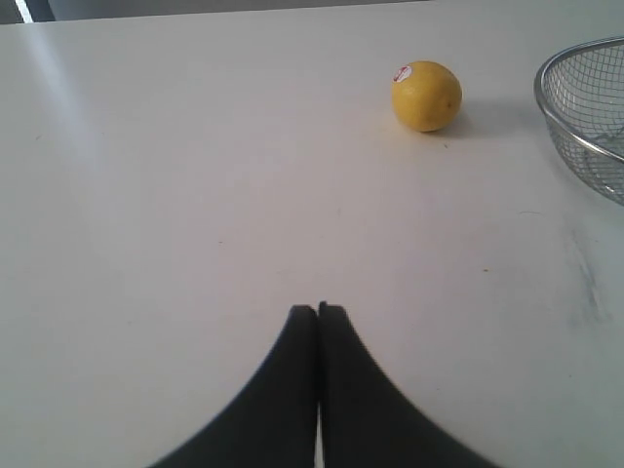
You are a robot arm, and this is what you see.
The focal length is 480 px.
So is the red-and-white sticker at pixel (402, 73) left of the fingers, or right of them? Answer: right
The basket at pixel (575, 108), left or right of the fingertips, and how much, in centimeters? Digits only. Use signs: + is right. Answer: 21.6
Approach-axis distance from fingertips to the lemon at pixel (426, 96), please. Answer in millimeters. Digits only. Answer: 289
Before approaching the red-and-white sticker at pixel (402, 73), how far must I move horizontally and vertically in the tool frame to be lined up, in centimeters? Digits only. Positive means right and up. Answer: [7.4, 4.0]
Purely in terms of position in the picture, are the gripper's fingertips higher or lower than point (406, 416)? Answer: higher
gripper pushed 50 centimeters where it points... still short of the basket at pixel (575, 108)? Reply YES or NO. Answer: NO
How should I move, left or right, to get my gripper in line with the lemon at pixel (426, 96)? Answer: right
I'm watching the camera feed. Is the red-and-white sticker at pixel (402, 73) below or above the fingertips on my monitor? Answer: above
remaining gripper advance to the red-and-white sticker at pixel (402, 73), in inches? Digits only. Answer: 12.3
